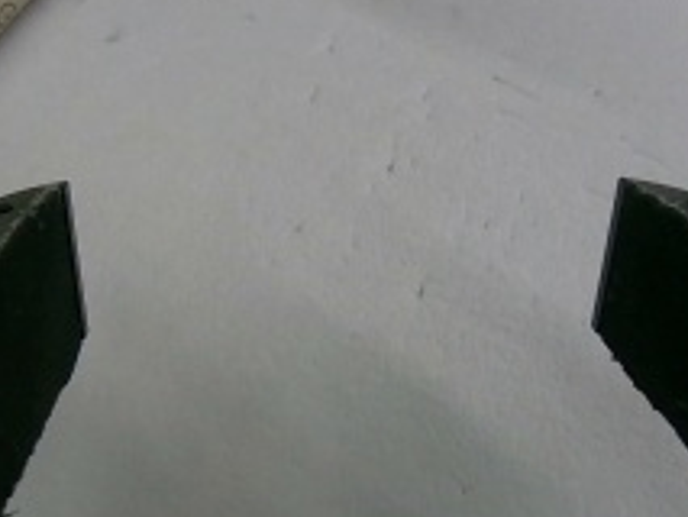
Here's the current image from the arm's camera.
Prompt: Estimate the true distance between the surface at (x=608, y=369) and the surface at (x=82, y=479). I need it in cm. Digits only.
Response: 9.9

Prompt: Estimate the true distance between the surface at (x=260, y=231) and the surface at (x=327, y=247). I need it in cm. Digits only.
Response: 1.5

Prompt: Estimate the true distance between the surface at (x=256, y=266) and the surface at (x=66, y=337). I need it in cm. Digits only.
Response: 5.1

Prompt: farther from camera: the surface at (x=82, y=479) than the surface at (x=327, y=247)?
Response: no

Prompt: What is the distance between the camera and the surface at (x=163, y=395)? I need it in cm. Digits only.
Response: 12.5

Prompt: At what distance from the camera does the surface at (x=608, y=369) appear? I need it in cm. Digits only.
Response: 14.0

